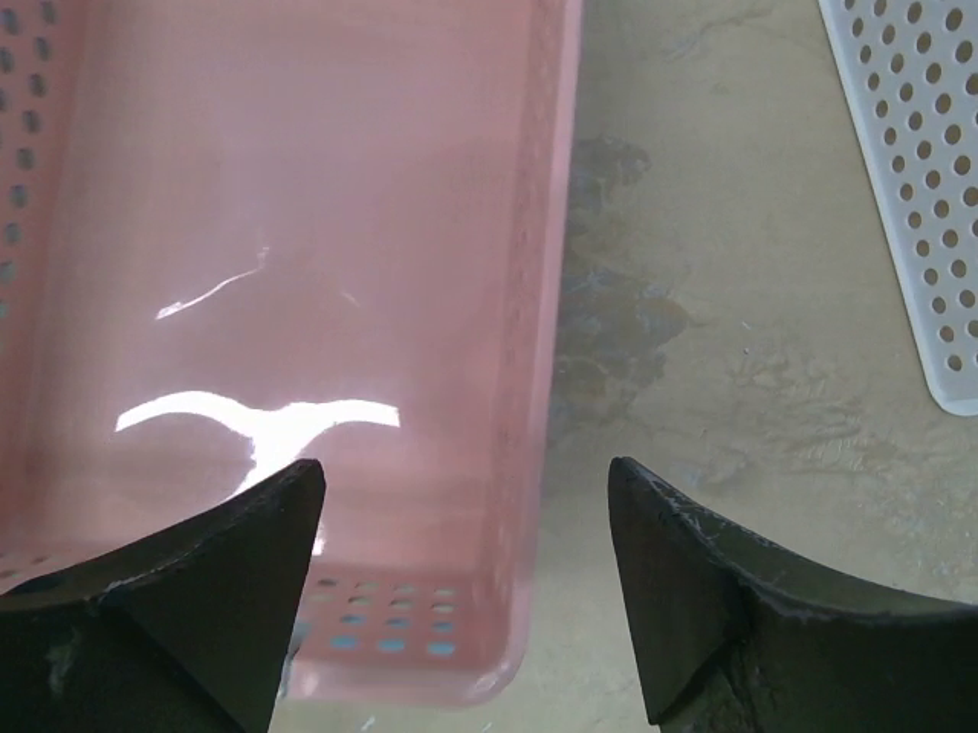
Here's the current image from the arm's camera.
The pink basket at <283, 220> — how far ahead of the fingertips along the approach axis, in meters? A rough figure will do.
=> 0.14 m
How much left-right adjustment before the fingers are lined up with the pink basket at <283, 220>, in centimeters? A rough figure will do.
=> 8 cm left
